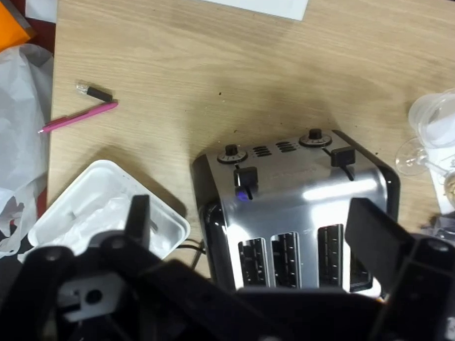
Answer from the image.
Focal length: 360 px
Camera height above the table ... 597 mm
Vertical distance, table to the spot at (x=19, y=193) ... 50 mm
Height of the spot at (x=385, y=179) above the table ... 180 mm
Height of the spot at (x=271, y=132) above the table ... 0 mm
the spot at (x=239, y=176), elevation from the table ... 148 mm
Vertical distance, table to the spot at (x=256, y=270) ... 178 mm
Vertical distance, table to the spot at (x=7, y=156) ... 28 mm
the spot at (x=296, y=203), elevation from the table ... 182 mm
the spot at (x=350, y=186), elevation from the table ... 181 mm
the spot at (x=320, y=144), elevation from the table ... 69 mm
